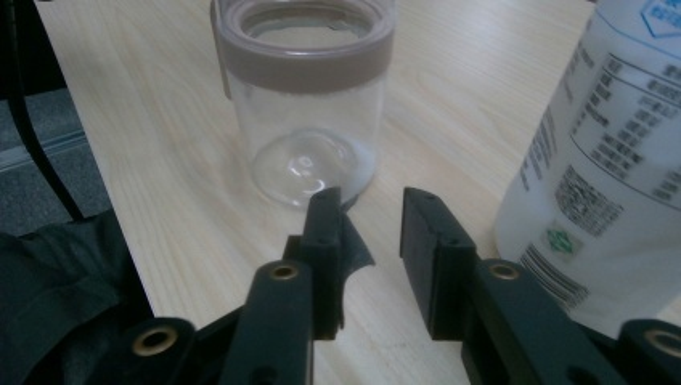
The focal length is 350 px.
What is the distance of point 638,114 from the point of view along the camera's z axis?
0.302ft

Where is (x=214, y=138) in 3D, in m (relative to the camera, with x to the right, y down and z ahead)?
(-0.086, -0.037, 0.239)

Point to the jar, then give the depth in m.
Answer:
(307, 121), 0.159 m

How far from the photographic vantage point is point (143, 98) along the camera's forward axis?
269 mm

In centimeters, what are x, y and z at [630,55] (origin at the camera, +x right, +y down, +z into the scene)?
(7.8, -3.7, 9.3)

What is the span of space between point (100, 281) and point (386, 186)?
0.712 feet

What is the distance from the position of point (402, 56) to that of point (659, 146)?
0.887 ft

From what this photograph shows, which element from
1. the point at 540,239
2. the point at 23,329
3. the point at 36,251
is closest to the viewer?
the point at 540,239

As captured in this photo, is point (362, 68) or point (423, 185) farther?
point (423, 185)

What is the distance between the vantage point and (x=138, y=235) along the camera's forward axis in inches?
7.16

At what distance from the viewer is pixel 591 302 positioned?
121mm

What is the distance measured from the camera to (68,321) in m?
0.212

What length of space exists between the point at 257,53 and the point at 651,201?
139 millimetres

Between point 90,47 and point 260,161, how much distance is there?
254mm

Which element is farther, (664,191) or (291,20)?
(291,20)

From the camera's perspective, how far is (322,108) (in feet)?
0.507

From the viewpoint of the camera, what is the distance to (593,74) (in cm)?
10.4

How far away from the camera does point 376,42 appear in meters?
0.141
